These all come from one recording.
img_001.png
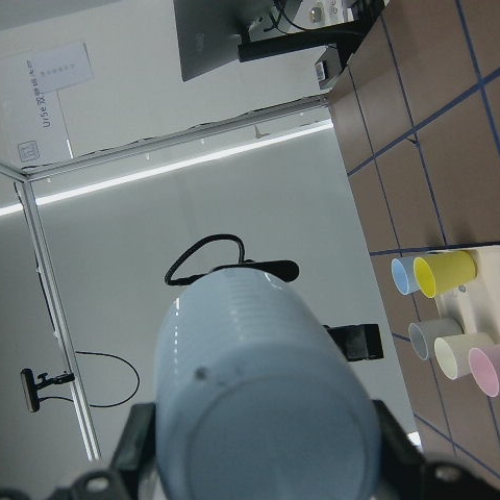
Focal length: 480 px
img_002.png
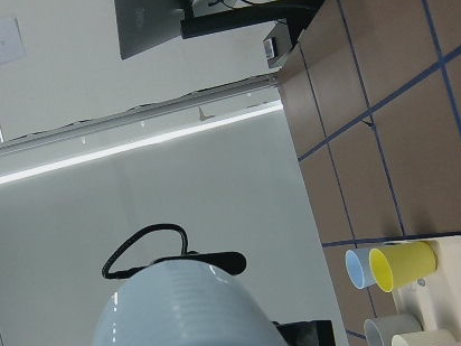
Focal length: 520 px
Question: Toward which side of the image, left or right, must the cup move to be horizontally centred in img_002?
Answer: left

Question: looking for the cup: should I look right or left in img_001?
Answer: right

